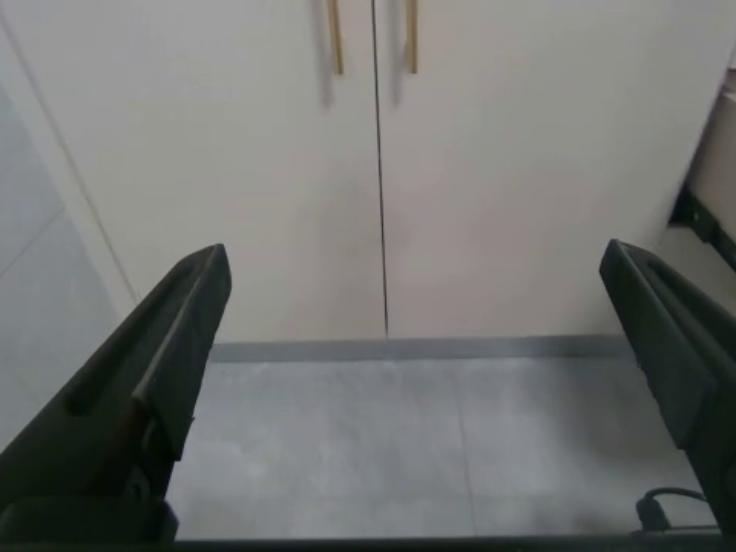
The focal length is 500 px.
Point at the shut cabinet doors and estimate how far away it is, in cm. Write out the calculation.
Position in the image: (537, 154)
Endpoints: (75, 170), (684, 170)
Size in the image = 684 − 75 = 609 px
Actual size ≈ 80.8 cm
Distance from the camera = focal length × actual size ÷ size in the image = 500 × 80.8 ÷ 609 = 66.3 cm
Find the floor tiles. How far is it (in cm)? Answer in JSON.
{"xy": [399, 445], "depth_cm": 84.4}
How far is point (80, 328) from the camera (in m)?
0.706
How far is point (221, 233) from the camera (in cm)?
71.8
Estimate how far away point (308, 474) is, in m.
0.806
